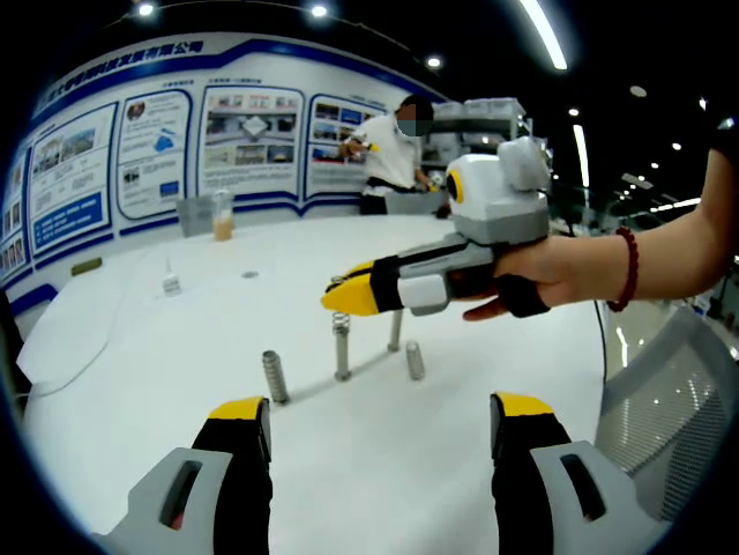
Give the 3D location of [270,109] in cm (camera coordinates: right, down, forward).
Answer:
(-92.4, -153.6, 161.8)

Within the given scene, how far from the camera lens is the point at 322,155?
216.0 centimetres

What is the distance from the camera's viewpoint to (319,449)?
0.519ft

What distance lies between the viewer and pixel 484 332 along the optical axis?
1.079 feet

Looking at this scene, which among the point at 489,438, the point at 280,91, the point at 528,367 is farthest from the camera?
the point at 280,91

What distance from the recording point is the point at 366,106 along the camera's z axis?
2.205 meters

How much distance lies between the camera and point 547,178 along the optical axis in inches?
4.93

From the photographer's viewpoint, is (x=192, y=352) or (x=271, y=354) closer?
(x=271, y=354)

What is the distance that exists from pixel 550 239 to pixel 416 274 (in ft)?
0.352

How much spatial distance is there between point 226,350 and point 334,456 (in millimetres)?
183

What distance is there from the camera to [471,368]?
258mm

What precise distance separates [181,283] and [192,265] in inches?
4.87

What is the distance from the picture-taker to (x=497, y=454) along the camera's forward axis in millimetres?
68

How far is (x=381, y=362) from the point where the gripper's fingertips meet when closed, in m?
0.153

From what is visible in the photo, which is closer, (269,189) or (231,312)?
(231,312)

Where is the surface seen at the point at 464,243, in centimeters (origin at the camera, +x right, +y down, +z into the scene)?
(7.3, -3.3, 19.0)

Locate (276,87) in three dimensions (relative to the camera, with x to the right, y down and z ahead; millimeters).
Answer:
(-886, -1757, 1540)

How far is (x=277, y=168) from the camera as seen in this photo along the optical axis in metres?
1.927

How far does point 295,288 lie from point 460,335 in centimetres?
28.8

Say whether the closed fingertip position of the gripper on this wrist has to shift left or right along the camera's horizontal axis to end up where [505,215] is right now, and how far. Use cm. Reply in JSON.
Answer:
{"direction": "right", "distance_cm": 7.9}

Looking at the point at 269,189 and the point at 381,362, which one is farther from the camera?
the point at 269,189

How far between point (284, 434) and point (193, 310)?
28.0 cm

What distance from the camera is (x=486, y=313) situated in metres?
0.208

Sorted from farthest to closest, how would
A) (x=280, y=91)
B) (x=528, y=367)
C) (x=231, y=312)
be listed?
(x=280, y=91), (x=231, y=312), (x=528, y=367)

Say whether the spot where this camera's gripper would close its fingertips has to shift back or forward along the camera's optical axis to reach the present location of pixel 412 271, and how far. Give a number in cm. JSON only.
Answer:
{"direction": "forward", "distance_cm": 4.3}

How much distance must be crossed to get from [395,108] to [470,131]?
95.7 centimetres

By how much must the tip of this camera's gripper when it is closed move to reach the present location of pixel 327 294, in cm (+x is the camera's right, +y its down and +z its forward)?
(-4.1, -5.0, 7.1)
